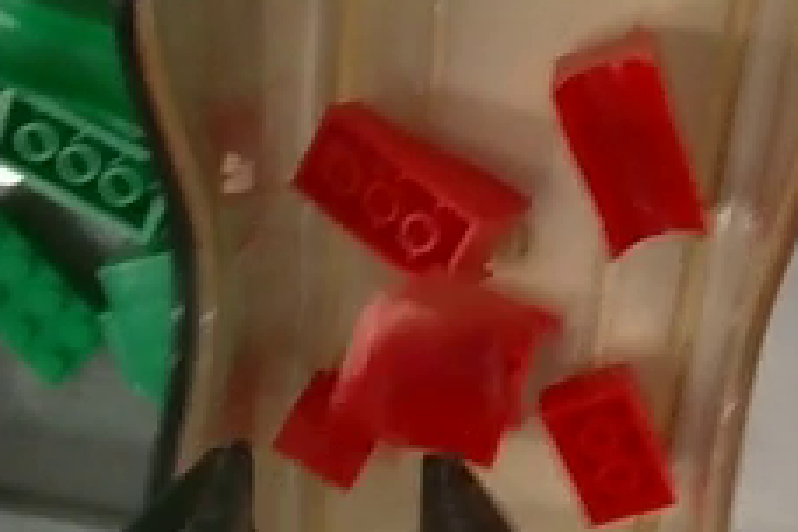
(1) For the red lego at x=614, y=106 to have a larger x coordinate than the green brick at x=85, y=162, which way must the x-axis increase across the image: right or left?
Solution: Right
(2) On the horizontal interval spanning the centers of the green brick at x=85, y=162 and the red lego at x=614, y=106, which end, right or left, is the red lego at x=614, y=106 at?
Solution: Right
